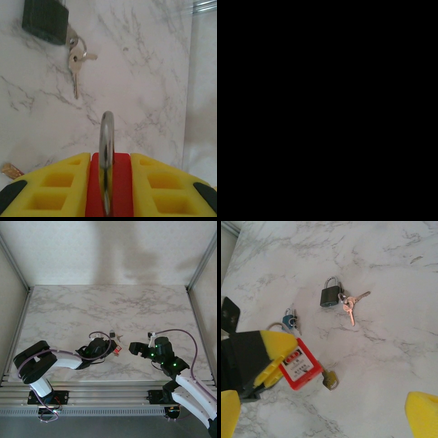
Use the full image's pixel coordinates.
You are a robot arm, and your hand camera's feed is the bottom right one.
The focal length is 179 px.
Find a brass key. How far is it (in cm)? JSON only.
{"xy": [330, 380], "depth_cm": 24.3}
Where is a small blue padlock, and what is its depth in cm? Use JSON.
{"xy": [288, 319], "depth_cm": 33.0}
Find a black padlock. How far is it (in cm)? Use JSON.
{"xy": [330, 296], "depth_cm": 27.5}
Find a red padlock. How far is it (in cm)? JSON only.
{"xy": [297, 367], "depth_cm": 19.3}
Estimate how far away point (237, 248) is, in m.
0.70
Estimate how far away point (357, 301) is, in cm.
25.5
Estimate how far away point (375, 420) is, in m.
0.19
